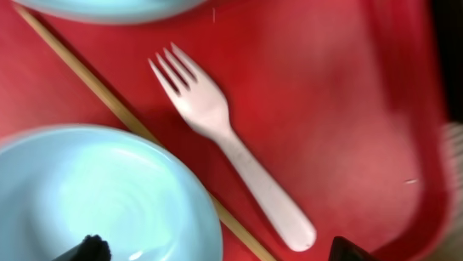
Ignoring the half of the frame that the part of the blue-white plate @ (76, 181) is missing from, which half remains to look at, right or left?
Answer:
left
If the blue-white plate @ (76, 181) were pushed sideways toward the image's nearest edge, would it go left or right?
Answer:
left
